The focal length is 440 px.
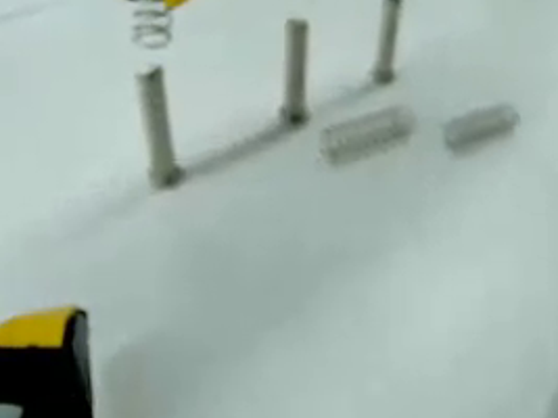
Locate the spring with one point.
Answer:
[149, 1]

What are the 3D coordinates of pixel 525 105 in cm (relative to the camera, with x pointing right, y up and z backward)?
(16.9, 6.5, -26.4)

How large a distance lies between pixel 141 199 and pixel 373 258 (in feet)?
0.348

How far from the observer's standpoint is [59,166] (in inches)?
8.44

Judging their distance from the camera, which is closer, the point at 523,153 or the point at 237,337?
the point at 237,337

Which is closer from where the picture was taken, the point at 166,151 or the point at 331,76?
the point at 166,151

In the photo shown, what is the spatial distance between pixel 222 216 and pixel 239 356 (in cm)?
6.8

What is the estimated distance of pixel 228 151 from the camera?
0.747ft

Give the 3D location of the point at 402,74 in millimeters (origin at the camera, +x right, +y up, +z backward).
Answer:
(87, 93, -292)

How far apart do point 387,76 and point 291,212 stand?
0.142m

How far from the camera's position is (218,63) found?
30.0cm

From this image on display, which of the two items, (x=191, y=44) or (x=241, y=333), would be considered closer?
(x=241, y=333)

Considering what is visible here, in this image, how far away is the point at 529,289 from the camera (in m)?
0.159

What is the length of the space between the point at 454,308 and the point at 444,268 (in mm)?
20

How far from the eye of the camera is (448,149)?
0.752ft

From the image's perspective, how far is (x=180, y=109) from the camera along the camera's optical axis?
0.255m

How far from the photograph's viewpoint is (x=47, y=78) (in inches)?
11.16

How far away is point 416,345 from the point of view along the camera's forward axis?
0.146 meters
